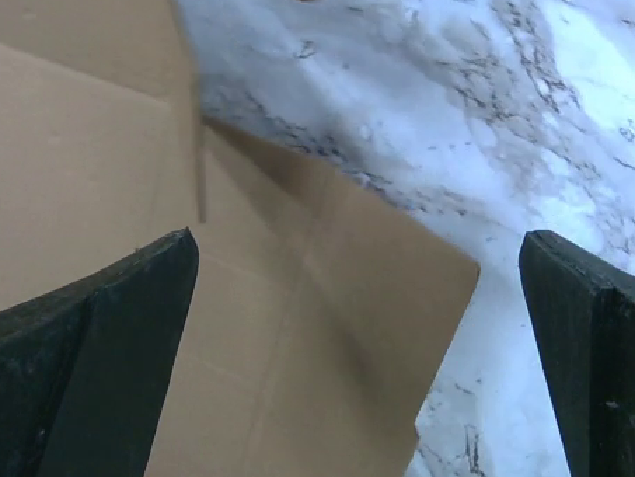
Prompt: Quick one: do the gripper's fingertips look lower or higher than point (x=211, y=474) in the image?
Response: higher

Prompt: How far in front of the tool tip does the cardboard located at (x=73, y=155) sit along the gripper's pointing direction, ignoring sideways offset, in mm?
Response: 80

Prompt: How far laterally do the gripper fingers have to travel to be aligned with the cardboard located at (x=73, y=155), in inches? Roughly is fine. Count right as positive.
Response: -5

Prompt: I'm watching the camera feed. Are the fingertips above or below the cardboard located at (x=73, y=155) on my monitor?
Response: below

